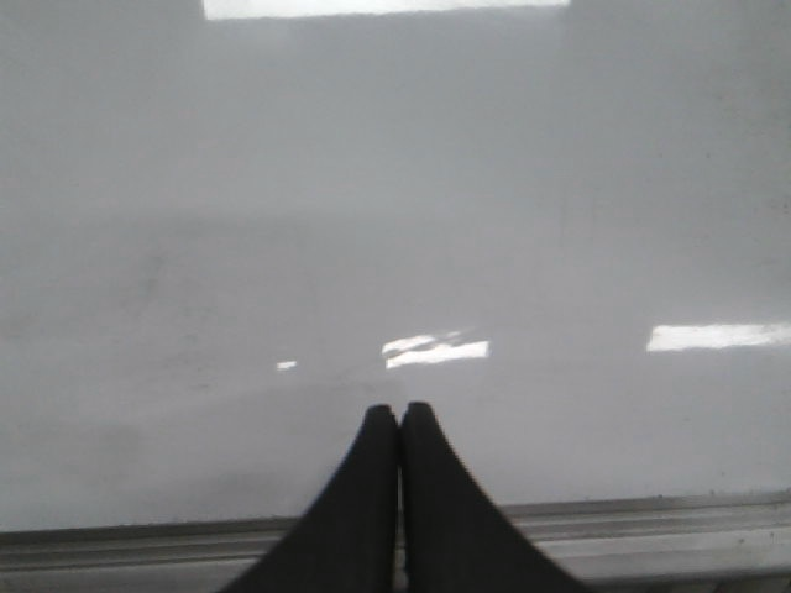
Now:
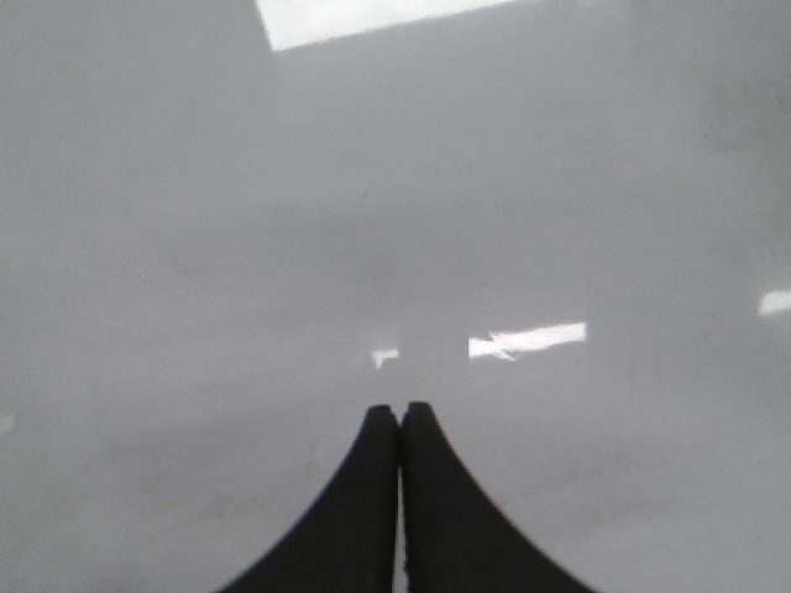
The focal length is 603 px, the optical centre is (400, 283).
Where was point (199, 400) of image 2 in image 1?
[6, 181]
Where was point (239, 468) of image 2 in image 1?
[50, 277]
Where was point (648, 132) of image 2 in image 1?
out of view
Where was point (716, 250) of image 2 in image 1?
[673, 82]
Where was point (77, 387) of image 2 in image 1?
out of view
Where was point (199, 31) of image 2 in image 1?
out of view
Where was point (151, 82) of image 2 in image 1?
out of view
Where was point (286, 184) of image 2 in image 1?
out of view
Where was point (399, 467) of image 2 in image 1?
on the gripper
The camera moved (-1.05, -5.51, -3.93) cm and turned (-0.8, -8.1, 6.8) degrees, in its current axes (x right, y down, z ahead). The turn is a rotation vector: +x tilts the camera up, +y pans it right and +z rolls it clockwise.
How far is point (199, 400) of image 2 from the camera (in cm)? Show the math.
In image 1: (6, 181)
Lens distortion: small
Corrected for the turn = (6, 181) rotated by (0.8, 8.1, -6.8) degrees = (109, 220)
Disparity in y = 220 - 400 = -180 px
Pixels from centre = 220 - 283 = -63 px
Depth = (focal length * move down - pixels from centre * move ahead) / disparity = (603 * (-5.51) - (-63) * (-3.93)) / (-180) = (-3322.53 - 247.59) / (-180) = -3570.12 / (-180) = 19.8 cm
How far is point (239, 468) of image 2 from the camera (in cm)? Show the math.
In image 1: (50, 277)
Lens distortion: small
Corrected for the turn = (50, 277) rotated by (0.8, 8.1, -6.8) degrees = (157, 303)
Disparity in y = 303 - 468 = -165 px
Pixels from centre = 303 - 283 = 20 px
Depth = (focal length * move down - pixels from centre * move ahead) / disparity = (603 * (-5.51) - 20 * (-3.93)) / (-165) = (-3322.53 - (-78.6)) / (-165) = -3243.93 / (-165) = 19.7 cm
